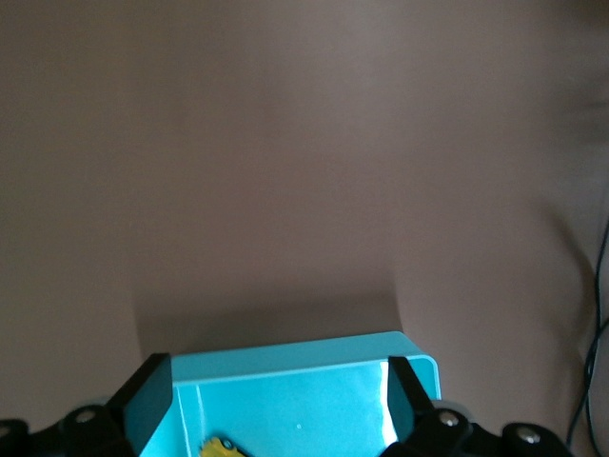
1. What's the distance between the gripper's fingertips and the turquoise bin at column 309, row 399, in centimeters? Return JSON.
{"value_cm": 34.9}
